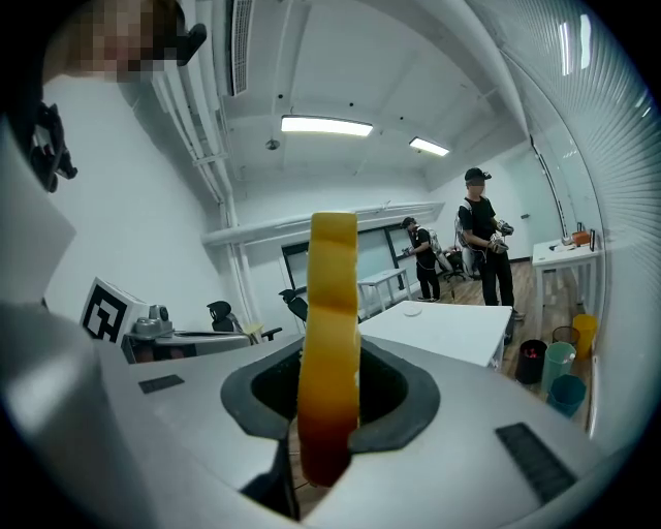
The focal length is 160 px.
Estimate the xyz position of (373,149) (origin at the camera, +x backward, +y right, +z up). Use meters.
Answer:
(-2.774, 0.845, 2.338)

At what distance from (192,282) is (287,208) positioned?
6.259 ft

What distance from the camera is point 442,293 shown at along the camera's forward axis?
2.807 metres

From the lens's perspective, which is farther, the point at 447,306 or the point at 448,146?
the point at 448,146

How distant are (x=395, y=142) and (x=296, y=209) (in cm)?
250.6

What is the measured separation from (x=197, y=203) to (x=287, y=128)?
1672 mm

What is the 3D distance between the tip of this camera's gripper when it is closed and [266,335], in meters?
1.834

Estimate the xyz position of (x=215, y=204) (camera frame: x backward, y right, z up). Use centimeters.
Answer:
(-226.7, -204.7, 101.6)

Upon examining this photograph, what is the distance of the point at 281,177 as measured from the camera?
8.829 feet

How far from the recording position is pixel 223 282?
2.275 meters

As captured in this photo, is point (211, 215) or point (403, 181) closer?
point (211, 215)

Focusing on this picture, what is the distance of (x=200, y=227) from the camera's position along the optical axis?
1.871 m

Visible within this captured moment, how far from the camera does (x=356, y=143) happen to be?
2.568 m

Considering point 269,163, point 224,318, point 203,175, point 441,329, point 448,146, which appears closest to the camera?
point 441,329

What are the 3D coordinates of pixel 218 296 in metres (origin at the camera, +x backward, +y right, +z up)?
(-2.066, -1.752, -0.521)

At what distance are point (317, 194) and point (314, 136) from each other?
3.461 ft

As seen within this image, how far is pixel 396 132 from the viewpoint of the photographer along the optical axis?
239.9cm

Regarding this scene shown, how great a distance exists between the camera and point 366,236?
3690mm

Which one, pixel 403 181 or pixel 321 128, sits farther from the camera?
pixel 403 181

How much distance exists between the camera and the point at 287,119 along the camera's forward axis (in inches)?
50.28

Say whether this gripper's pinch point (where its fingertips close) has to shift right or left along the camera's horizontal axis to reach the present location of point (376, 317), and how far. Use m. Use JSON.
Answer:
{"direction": "right", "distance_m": 0.331}

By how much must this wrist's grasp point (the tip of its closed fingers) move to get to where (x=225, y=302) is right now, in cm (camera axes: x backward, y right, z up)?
(-127.8, -107.9, -35.5)

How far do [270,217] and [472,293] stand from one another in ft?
12.611

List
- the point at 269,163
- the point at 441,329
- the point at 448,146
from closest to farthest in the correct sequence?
the point at 441,329
the point at 269,163
the point at 448,146

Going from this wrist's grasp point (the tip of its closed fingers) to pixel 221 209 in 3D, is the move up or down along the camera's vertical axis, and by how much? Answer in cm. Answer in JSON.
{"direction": "up", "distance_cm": 90.4}

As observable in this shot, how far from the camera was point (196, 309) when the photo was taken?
4.628ft

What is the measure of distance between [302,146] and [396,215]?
2.641 m
